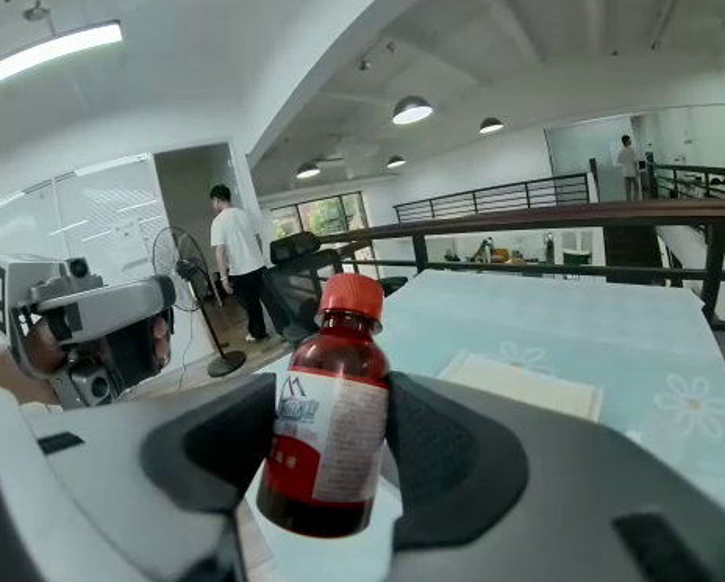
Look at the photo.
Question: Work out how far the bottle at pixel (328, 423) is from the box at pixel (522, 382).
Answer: 38 centimetres

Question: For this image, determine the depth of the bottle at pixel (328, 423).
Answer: 10 centimetres

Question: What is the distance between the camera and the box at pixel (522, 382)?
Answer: 35 centimetres

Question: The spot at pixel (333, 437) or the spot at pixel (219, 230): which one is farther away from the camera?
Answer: the spot at pixel (219, 230)

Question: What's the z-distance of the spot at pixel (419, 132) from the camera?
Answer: 556 centimetres

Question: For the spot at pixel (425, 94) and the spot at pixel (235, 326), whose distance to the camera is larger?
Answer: the spot at pixel (425, 94)

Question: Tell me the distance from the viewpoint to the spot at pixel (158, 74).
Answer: 134 centimetres

